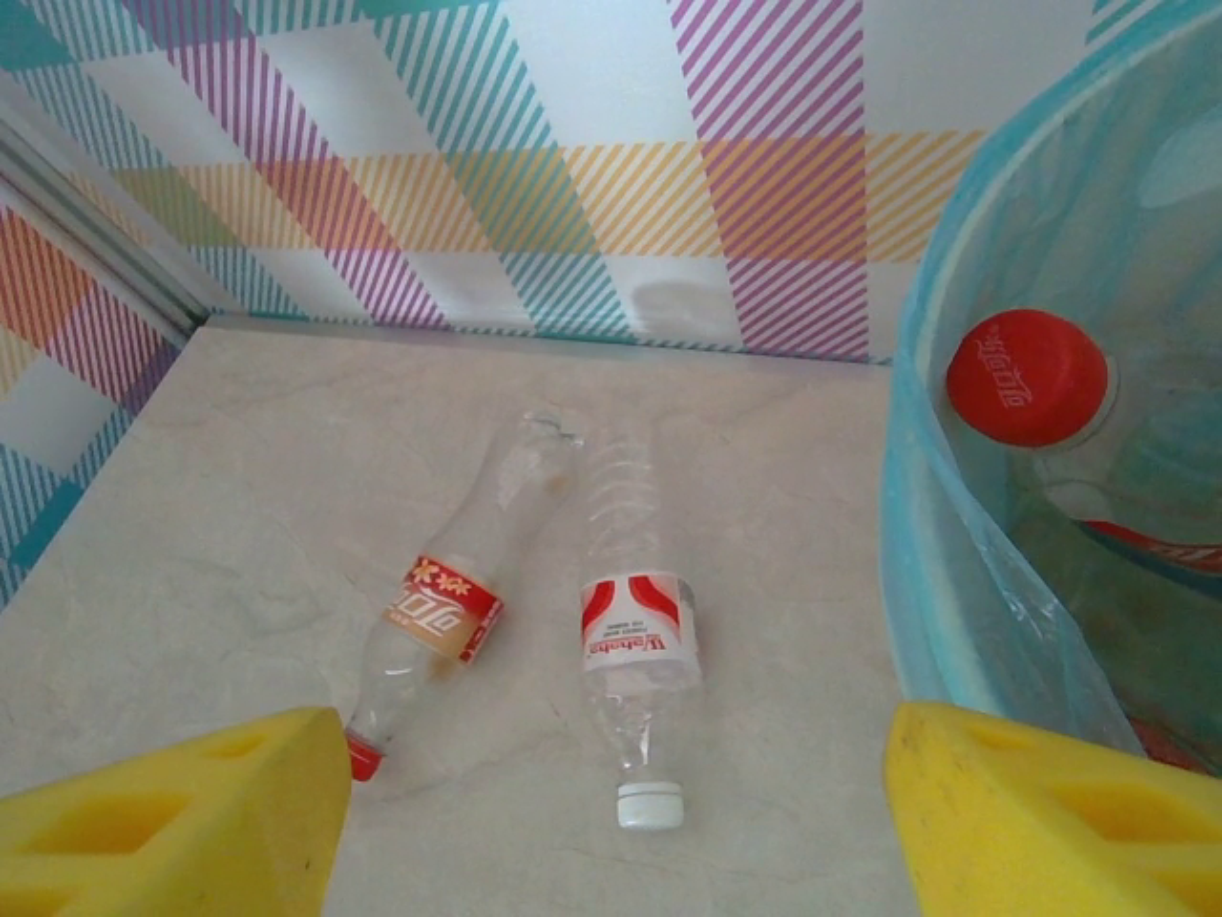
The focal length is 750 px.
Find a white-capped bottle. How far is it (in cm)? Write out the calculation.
Location: (640, 640)
Opposite edges: (624, 427), (653, 829)
Size in the image = √((653 − 624)² + (829 − 427)²) = 403 px
Physical size ≈ 22.3 cm
Depth = focal length × physical size ÷ size in the image = 750 × 22.3 ÷ 403 = 41.5 cm
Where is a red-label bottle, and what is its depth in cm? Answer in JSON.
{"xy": [443, 608], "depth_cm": 43.3}
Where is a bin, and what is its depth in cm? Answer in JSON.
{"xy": [957, 516], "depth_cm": 12.4}
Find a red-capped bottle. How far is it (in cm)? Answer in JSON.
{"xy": [1026, 377], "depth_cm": 16.2}
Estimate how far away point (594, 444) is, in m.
0.50
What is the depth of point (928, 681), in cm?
11.8
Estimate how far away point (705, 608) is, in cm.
44.6
